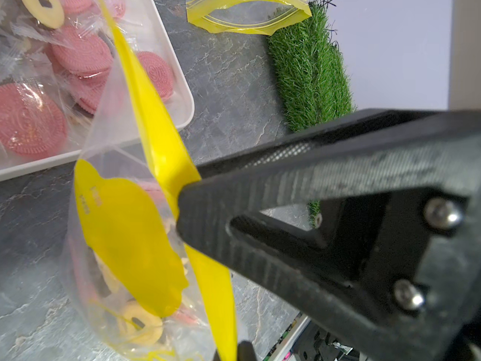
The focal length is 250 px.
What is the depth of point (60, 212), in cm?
20.2
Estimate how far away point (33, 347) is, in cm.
18.1
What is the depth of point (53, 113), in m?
0.179
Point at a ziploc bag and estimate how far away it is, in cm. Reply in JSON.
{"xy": [219, 13], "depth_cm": 30.8}
